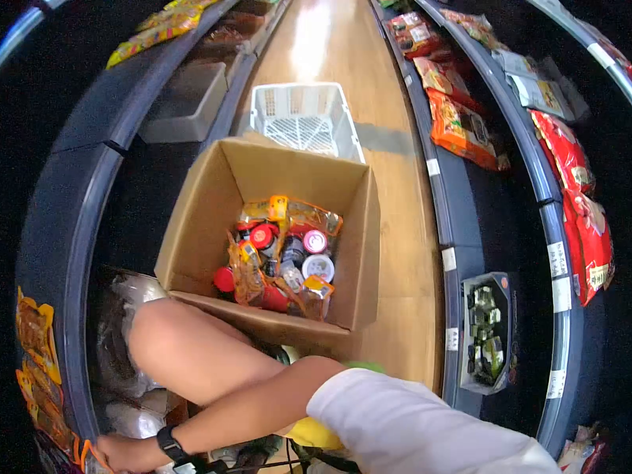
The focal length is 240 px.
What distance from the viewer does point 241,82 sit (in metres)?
0.810

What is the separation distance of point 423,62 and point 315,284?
1.173 meters

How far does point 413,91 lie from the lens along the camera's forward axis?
0.923 metres

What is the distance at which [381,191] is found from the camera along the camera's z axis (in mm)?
895

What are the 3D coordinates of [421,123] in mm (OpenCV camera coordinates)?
(434, -467, 854)

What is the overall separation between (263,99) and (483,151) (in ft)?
2.988

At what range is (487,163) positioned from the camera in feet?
2.475

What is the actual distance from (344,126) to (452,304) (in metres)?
0.700

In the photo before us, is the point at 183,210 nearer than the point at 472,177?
Yes

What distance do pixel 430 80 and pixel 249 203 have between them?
966 millimetres

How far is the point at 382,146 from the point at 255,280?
75.3 centimetres

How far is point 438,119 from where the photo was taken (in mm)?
782

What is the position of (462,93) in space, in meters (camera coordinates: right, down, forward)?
(0.683, -0.673, 0.839)

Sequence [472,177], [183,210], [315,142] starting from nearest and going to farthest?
[183,210] → [472,177] → [315,142]

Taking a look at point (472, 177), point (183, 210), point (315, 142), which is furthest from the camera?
point (315, 142)

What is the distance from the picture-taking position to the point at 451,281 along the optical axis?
0.664m

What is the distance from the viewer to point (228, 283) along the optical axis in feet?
1.834

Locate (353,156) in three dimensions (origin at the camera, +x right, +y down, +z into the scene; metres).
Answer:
(0.122, -0.260, 0.757)

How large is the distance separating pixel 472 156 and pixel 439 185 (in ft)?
0.709

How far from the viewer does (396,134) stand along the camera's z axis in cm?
97.9

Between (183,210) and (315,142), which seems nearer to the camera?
(183,210)

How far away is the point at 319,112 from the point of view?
922 millimetres
